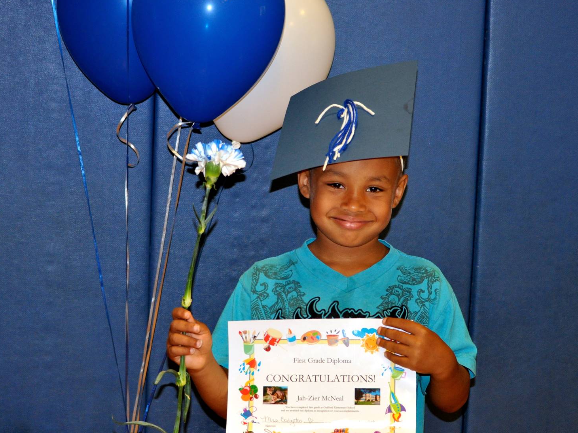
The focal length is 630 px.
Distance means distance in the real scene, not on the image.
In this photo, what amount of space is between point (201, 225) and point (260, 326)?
0.89 feet

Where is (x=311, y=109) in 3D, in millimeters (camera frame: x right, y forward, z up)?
(46, 1274, 218)

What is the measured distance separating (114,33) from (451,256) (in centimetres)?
105

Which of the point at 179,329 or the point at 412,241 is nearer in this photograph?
the point at 179,329

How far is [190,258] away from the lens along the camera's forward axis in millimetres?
1635

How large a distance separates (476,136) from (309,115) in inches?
25.6

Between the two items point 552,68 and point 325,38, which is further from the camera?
point 552,68

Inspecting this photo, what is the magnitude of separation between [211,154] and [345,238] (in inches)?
14.5

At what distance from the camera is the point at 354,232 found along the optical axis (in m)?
1.31

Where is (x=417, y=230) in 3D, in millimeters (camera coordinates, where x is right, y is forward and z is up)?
(350, 1722, -38)

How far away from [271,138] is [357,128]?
475 mm

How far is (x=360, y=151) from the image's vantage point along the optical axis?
47.2 inches

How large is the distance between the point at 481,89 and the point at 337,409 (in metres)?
0.96

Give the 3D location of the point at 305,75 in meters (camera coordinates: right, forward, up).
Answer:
(0.04, 1.40, 0.32)

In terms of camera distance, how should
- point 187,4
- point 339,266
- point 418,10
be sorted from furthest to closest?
1. point 418,10
2. point 339,266
3. point 187,4

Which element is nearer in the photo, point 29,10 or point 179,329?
point 179,329

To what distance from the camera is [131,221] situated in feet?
5.30

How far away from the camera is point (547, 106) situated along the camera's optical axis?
1.73m

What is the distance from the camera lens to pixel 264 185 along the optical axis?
167cm

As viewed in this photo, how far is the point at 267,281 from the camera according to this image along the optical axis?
1383 mm

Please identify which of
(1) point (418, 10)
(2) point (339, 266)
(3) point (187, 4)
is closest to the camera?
(3) point (187, 4)

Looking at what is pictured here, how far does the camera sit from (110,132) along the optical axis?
1.59 m

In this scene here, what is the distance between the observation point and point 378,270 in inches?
53.8
